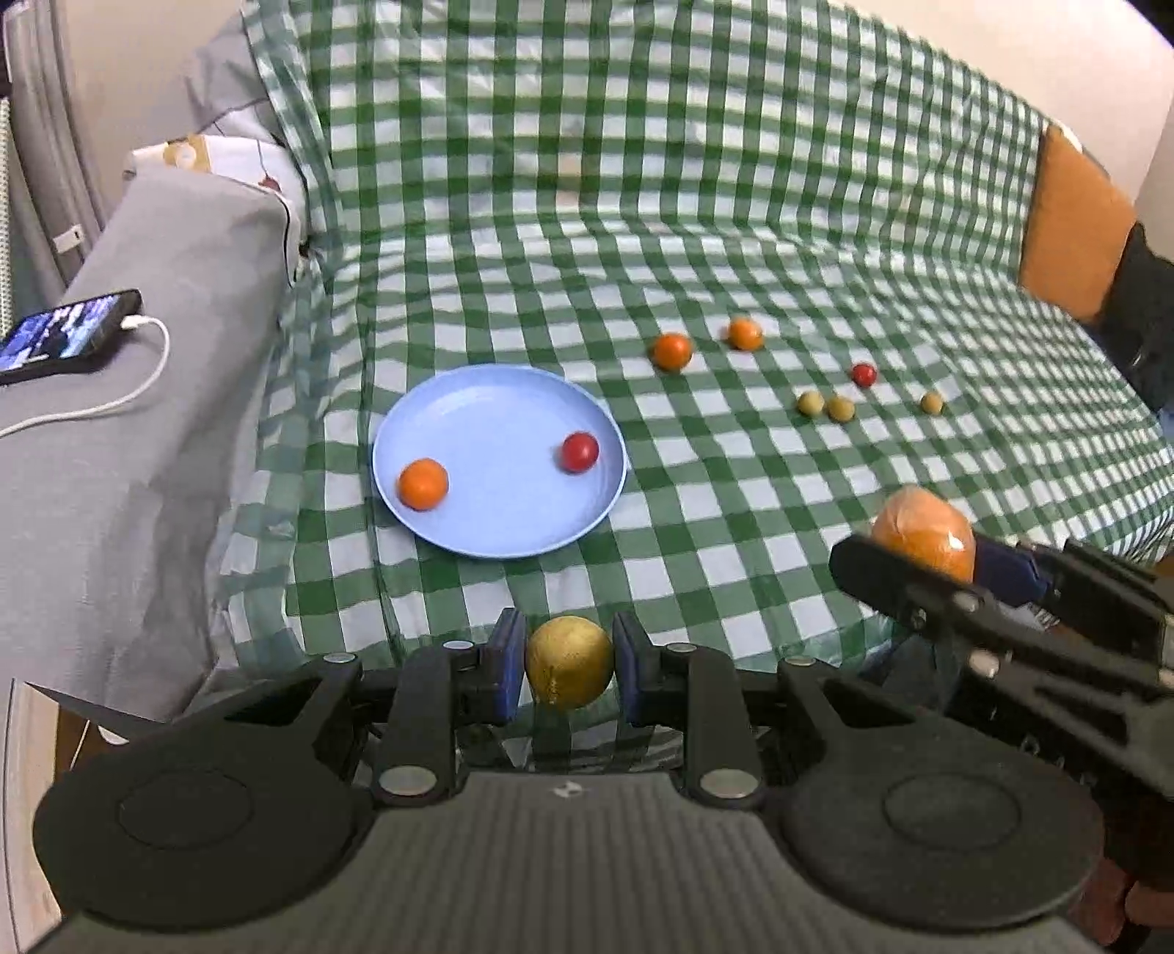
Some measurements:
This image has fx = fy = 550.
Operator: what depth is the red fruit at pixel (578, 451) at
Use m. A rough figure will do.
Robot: 0.43 m
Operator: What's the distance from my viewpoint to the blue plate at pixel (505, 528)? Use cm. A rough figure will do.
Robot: 39 cm
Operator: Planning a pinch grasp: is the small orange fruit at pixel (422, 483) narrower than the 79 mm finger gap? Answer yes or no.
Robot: yes
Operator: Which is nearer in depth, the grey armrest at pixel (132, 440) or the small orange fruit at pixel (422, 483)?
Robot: the grey armrest
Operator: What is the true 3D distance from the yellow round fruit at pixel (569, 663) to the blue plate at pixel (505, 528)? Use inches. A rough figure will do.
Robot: 11 in
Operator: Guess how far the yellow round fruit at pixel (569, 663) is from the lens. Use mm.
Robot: 124 mm
